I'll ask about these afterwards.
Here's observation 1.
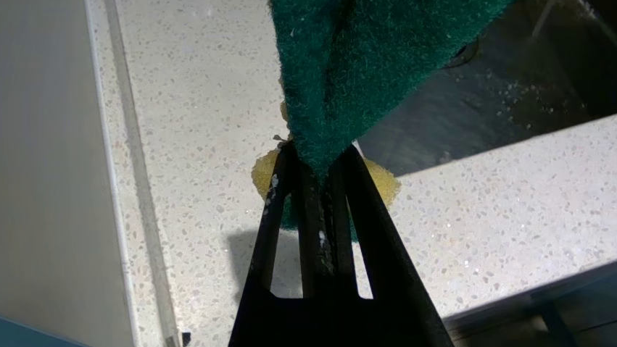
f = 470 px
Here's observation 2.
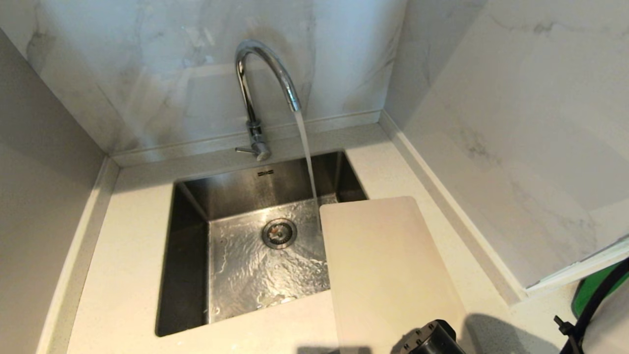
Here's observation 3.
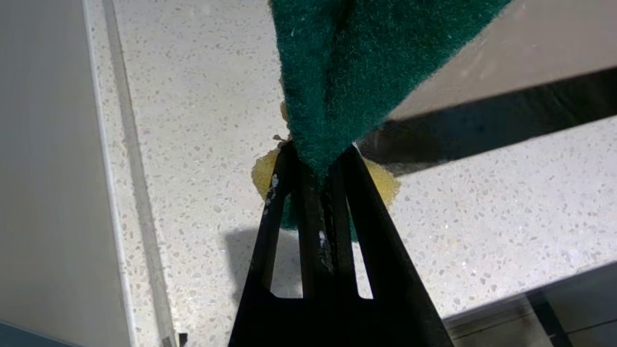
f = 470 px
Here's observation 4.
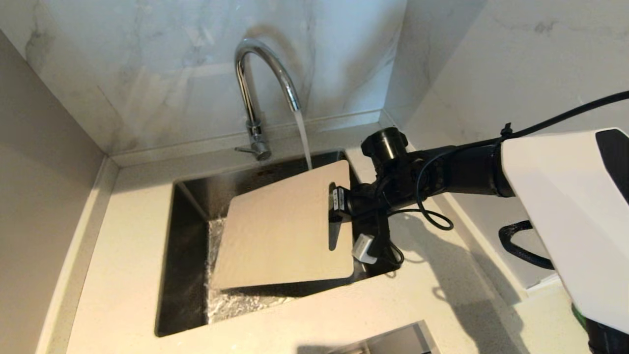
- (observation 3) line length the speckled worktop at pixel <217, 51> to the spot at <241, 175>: 12.4 centimeters
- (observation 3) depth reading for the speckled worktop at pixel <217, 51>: 39.3 centimeters
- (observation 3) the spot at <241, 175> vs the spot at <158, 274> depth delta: 6.0 centimeters
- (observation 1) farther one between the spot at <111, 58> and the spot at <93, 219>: the spot at <111, 58>
